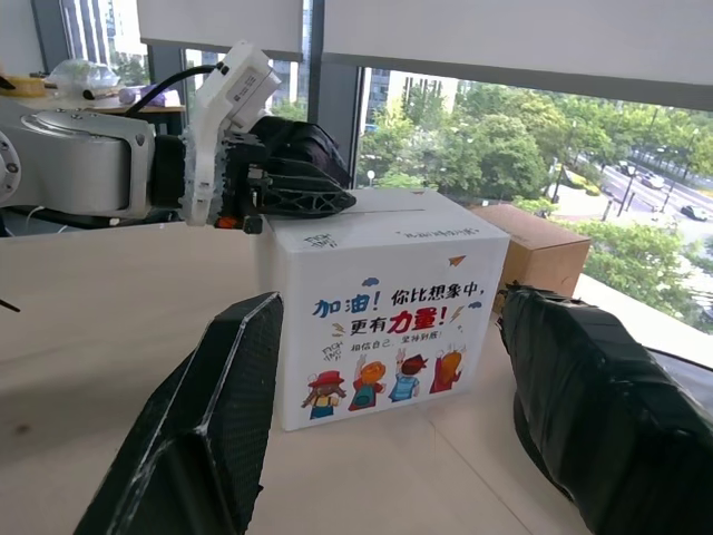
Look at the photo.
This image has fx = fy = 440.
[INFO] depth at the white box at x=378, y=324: 304 mm
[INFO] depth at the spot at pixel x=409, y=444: 312 mm
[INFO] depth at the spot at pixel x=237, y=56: 249 mm
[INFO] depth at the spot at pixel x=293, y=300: 273 mm
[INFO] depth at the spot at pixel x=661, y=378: 64 mm
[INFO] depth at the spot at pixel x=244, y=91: 253 mm
